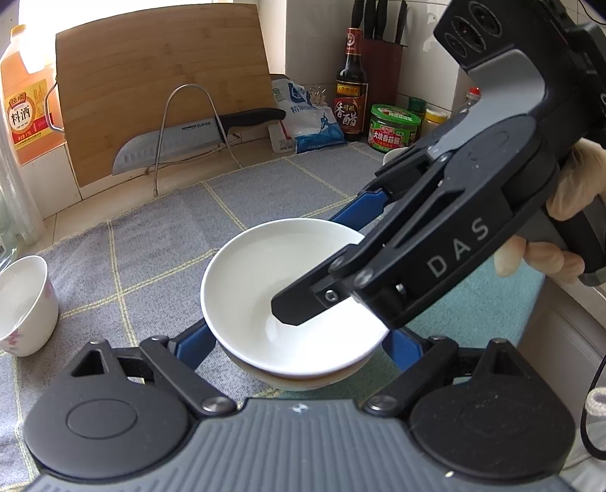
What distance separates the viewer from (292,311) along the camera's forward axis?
122 millimetres

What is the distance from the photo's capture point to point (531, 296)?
245 mm

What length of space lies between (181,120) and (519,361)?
44.7 centimetres

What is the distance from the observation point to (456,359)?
0.09 meters

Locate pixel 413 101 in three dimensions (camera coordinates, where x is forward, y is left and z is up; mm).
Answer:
(504, -241, 324)

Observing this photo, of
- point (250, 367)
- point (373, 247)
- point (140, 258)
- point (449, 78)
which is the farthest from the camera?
point (449, 78)

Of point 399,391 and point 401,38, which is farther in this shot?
point 401,38

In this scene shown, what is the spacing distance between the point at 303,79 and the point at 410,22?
11.55 inches

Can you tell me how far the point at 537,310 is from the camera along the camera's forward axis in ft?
0.76

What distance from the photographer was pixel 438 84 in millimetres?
473

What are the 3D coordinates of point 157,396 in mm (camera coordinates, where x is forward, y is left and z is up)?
(56, 34, -35)

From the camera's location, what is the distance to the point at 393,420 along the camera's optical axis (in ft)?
0.17

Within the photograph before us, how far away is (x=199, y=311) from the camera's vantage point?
0.23 m

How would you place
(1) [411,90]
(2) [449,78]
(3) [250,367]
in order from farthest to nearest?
1. (1) [411,90]
2. (2) [449,78]
3. (3) [250,367]

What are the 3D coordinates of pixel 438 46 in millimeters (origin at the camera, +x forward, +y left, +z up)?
(423, -292, 438)

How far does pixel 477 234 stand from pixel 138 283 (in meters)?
0.28

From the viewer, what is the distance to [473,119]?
10.8 centimetres

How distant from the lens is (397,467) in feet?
0.12

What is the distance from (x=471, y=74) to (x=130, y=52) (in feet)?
1.38

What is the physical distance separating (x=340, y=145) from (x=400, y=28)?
0.32 m

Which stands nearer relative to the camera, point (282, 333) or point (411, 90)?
point (282, 333)

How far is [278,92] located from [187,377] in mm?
514
